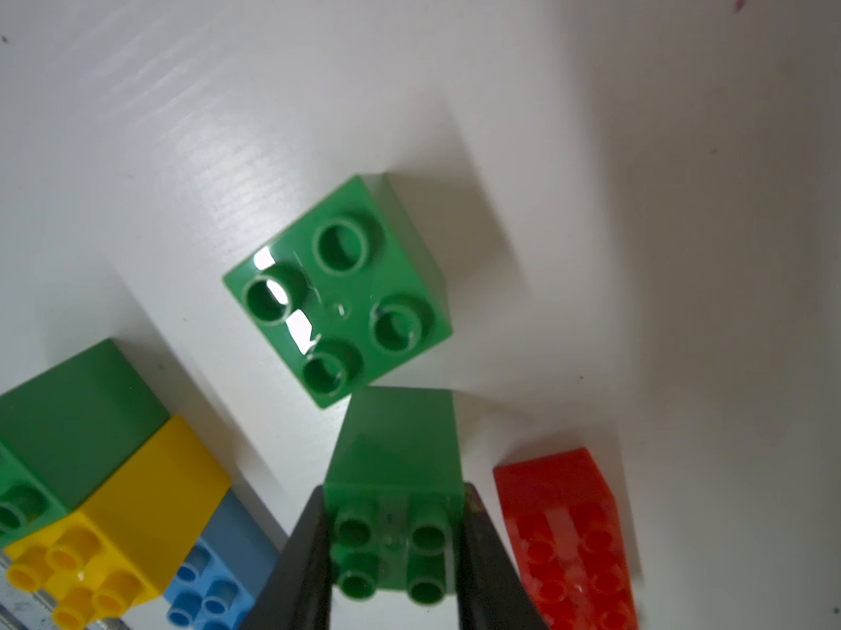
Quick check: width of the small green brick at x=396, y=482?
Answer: 3.1 centimeters
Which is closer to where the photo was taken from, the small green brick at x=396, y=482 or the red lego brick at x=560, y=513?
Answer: the small green brick
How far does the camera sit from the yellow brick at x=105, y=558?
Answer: 9.2 centimeters
